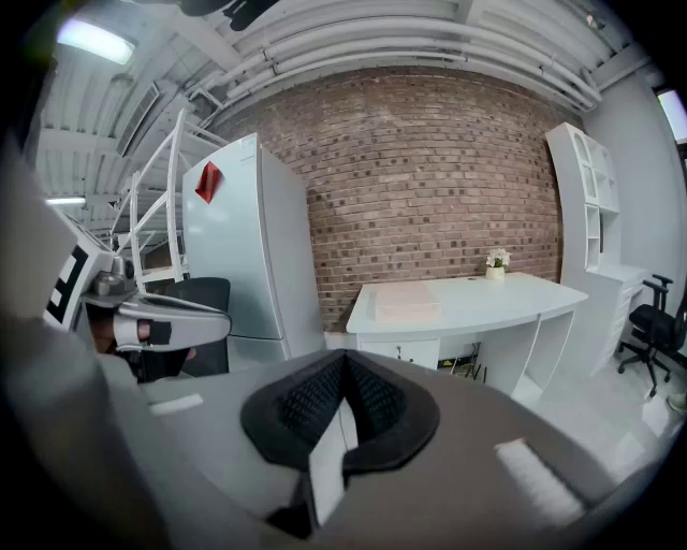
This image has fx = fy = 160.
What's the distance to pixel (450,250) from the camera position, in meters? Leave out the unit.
0.970

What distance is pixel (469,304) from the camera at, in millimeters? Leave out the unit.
594

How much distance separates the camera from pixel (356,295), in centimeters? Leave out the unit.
115.4

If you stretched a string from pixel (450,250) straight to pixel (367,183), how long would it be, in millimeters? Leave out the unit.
719

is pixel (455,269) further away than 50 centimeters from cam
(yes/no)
Yes

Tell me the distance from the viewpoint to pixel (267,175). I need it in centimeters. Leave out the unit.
58.3

